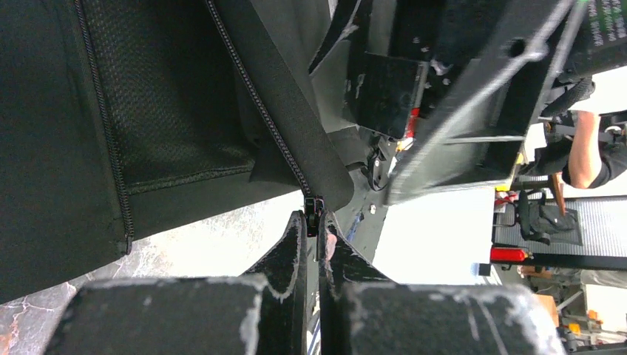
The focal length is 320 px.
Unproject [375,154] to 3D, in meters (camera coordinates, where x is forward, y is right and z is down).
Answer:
(0.392, 0.069, -0.029)

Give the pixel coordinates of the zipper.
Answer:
(276, 133)

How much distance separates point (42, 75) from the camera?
15.8 cm

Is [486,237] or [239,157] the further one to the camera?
[486,237]

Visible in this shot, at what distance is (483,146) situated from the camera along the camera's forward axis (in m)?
0.158

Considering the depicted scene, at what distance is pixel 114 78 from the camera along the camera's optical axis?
0.608 feet

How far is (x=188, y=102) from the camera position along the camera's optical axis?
22.1cm

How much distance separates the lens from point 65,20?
168 mm

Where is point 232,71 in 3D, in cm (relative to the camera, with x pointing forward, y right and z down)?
(25.0, -6.8, -8.4)

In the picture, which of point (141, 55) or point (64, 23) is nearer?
point (64, 23)

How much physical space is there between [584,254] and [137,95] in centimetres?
443.6

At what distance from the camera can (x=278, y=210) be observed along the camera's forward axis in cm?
27.9

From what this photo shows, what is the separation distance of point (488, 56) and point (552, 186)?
370.8 cm

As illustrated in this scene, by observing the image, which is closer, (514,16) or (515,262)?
(514,16)

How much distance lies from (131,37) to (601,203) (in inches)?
175.99

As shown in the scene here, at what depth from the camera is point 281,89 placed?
0.150 m

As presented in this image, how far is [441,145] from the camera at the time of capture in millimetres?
131

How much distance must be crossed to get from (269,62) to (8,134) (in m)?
0.126
